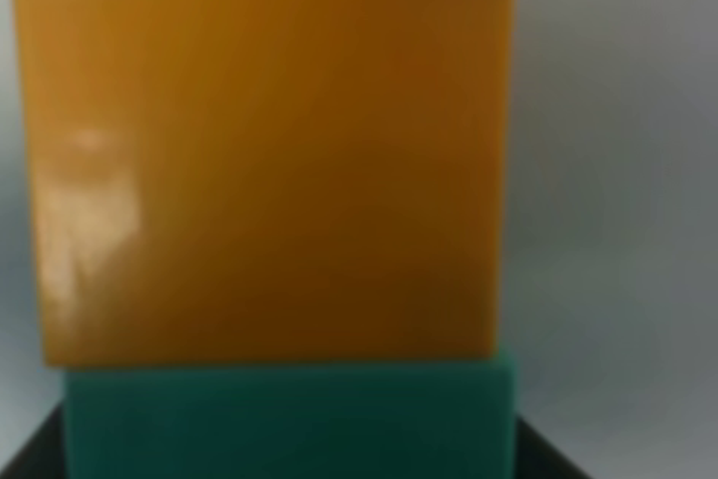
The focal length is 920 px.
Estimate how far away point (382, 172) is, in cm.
8.8
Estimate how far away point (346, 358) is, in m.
0.09
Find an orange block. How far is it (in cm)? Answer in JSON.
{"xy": [266, 66], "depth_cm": 8.6}
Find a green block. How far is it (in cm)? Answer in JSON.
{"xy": [297, 464], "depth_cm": 9.4}
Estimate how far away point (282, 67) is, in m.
0.09
